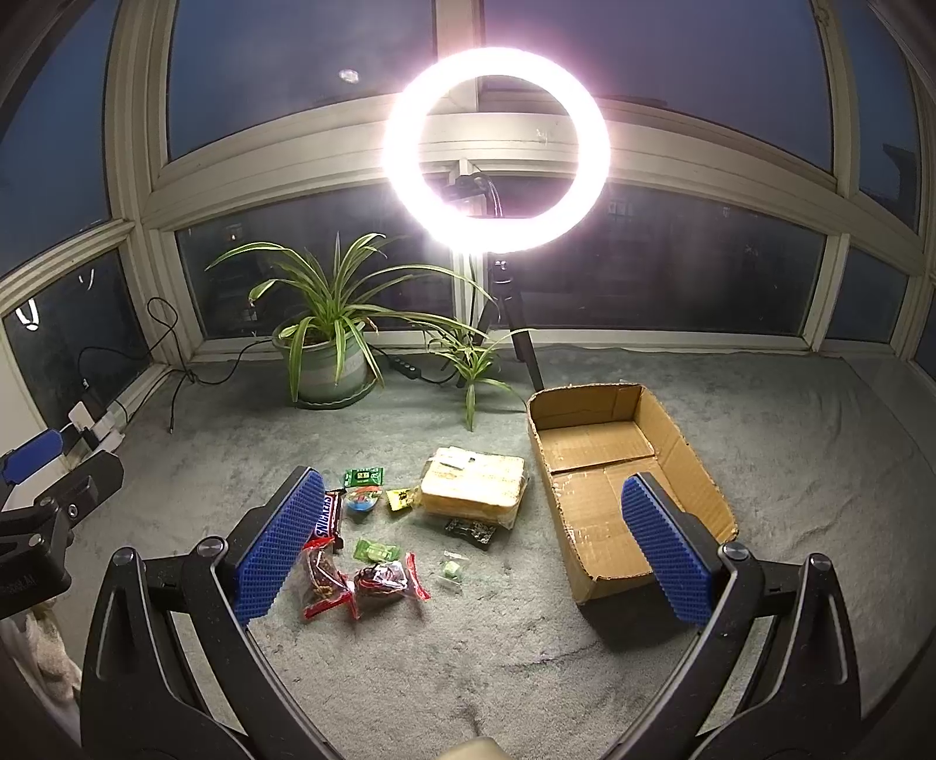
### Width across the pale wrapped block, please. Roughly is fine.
11 cm

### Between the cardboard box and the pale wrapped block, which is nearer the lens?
the pale wrapped block

